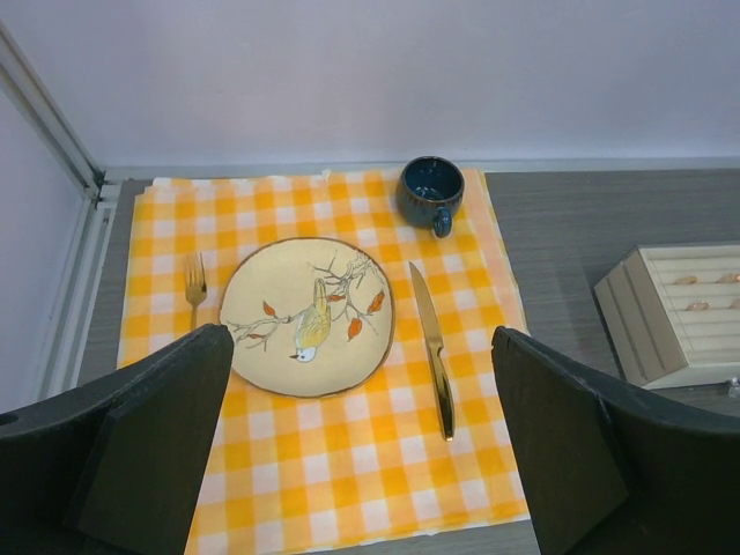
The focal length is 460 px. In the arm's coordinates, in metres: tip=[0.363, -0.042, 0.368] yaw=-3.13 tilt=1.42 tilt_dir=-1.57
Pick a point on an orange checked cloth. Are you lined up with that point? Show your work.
Orange checked cloth: at (353, 467)
Going straight down, the gripper lands at: (344, 481)
Gap right in the picture ≈ 0.008 m
Gap up in the picture ≈ 0.012 m
Picture right, in the arm's axes = (cos(yaw), sin(yaw)) = (cos(-3.13), sin(-3.13)) = (-1.000, -0.012)
Picture up, in the arm's axes = (-sin(yaw), cos(yaw)) = (0.012, -1.000)
Move = gap right · picture right + gap up · picture up = 0.008 · (-1.000, -0.012) + 0.012 · (0.012, -1.000) = (-0.008, -0.012) m
Target = tip + move = (0.363, -0.042) + (-0.008, -0.012) = (0.355, -0.054) m
Length of the move = √((-0.008)² + (-0.012)²) = 0.014 m
Lined up (within 0.02 m)? 0.014 < 0.02, so yes
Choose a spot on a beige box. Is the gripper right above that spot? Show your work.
Beige box: at (668, 297)
Going straight down, the gripper lands at: (344, 481)
Gap right in the picture ≈ 0.331 m
Gap up in the picture ≈ 0.162 m
Picture right, in the arm's axes = (cos(yaw), sin(yaw)) = (cos(-3.13), sin(-3.13)) = (-1.000, -0.012)
Picture up, in the arm's axes = (-sin(yaw), cos(yaw)) = (0.012, -1.000)
Move = gap right · picture right + gap up · picture up = 0.331 · (-1.000, -0.012) + 0.162 · (0.012, -1.000) = (-0.329, -0.166) m
Target = tip + move = (0.363, -0.042) + (-0.329, -0.166) = (0.034, -0.208) m
Length of the move = √((-0.329)² + (-0.166)²) = 0.369 m
Lined up (within 0.02 m)? 0.369 ≥ 0.02, so no
